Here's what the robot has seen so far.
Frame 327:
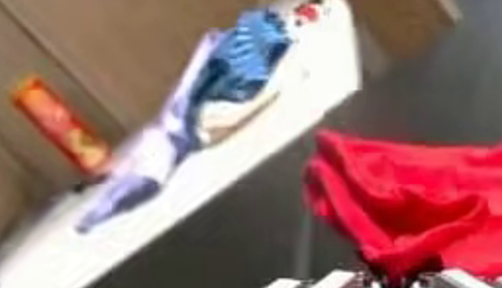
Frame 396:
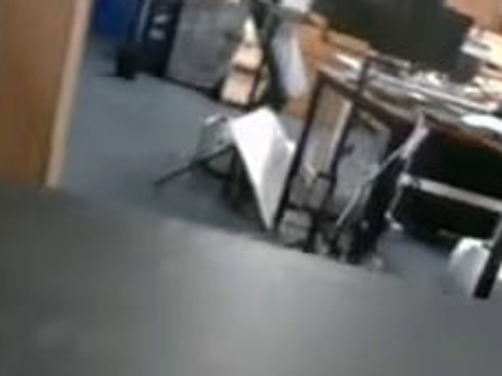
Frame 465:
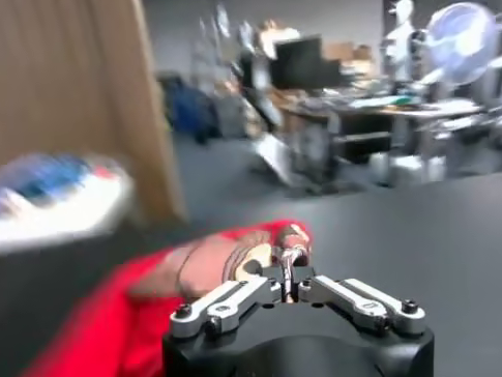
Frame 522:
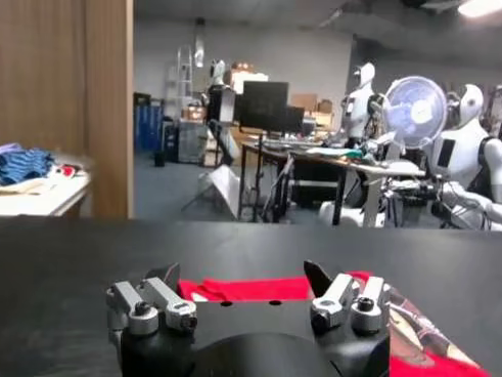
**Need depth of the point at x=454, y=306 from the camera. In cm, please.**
44.6

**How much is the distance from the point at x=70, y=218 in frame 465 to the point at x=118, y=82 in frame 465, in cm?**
68.4

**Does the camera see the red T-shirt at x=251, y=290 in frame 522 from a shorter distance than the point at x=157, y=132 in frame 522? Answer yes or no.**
Yes.

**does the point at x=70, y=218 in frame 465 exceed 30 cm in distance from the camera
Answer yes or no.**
Yes.

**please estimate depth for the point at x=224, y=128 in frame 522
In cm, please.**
378.6

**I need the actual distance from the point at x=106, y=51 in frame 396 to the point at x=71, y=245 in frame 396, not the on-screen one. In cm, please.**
664.7

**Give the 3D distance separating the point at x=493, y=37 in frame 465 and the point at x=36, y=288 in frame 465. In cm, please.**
184.3

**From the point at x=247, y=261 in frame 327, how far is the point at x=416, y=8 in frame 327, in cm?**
66.3

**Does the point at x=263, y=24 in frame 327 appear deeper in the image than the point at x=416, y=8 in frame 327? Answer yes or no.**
No.

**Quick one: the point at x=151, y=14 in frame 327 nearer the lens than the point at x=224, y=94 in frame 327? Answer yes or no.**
No.

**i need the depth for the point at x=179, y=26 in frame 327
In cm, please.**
138.9

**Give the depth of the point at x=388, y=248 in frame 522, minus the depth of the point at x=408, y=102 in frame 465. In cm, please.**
-107.9

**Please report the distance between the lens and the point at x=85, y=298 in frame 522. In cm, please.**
36.2

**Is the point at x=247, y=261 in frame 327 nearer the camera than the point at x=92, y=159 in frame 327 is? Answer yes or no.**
Yes.

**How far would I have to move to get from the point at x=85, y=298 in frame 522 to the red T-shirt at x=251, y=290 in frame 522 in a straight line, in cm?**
18.6

